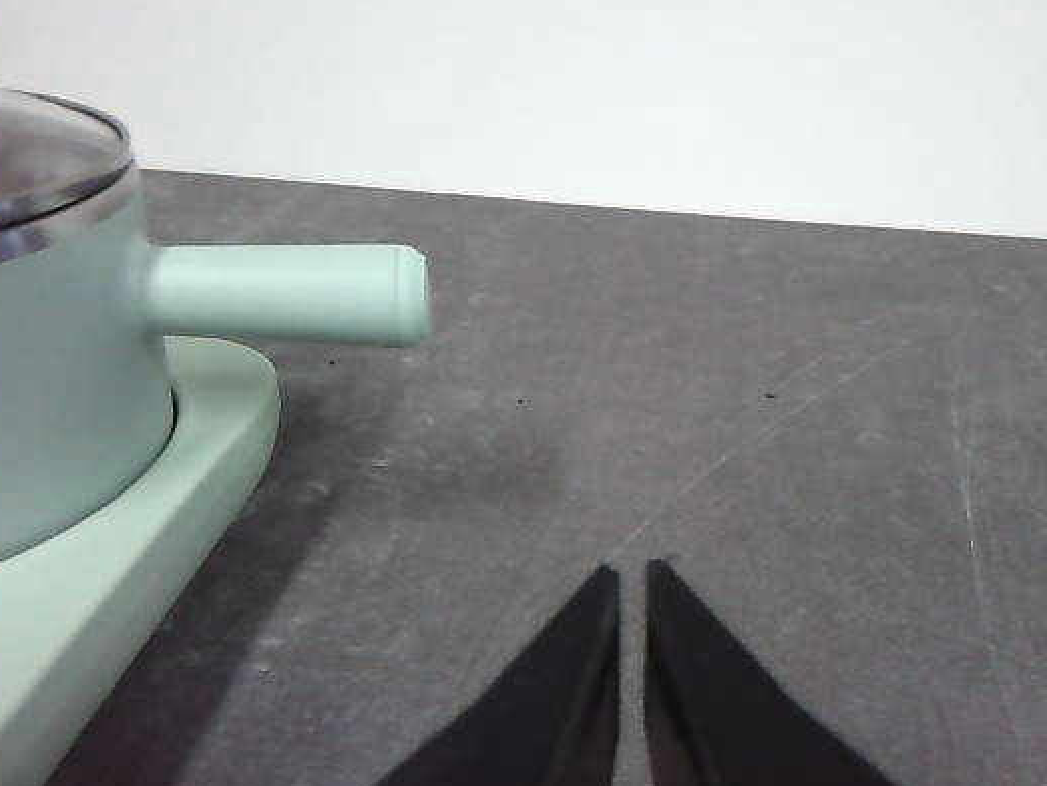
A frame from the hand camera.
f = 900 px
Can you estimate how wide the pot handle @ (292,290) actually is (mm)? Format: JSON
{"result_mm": 28}

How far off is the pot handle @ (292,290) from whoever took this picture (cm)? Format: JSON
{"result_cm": 26.5}

